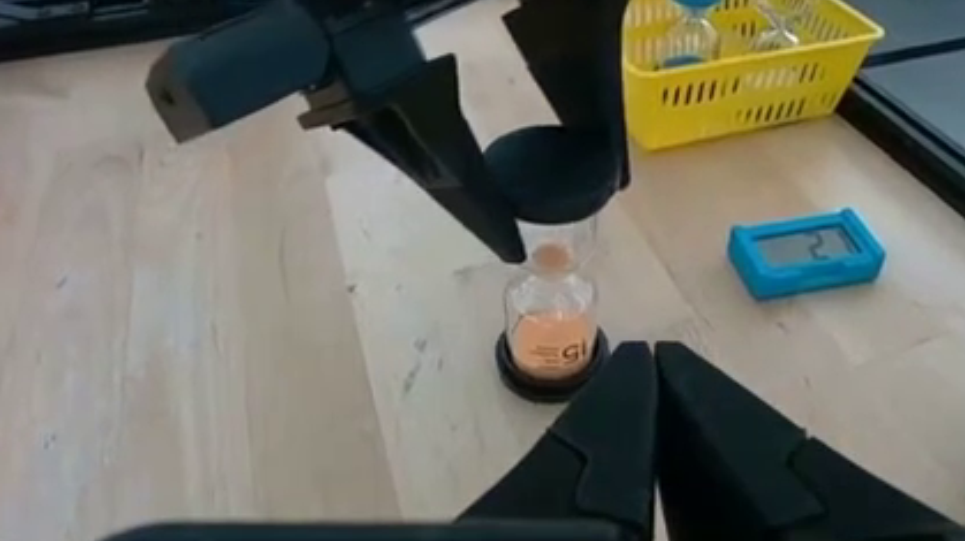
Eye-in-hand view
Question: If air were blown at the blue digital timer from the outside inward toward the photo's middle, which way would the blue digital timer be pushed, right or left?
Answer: Left

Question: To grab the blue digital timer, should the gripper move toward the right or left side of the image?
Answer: Right

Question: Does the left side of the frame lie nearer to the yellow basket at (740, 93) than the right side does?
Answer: No

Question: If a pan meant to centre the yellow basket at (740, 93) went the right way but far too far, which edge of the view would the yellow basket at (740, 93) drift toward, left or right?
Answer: Left

